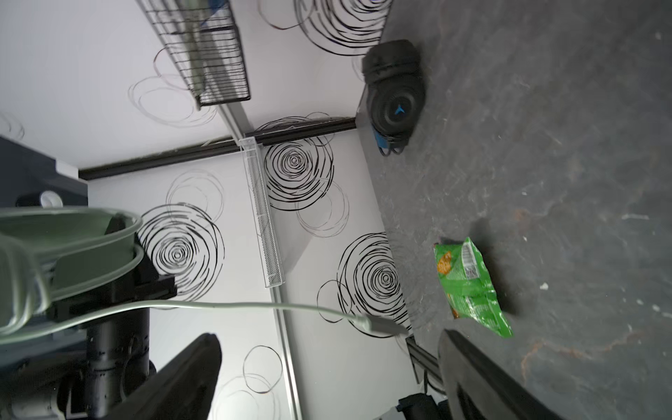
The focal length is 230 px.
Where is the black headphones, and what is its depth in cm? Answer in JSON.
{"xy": [390, 63], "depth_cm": 38.0}
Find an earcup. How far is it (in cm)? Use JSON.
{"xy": [395, 101], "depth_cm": 40.6}
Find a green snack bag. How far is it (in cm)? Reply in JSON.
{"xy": [460, 267], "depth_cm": 34.9}
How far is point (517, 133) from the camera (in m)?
0.271
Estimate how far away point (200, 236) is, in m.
0.784
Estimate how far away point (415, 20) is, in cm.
40.7
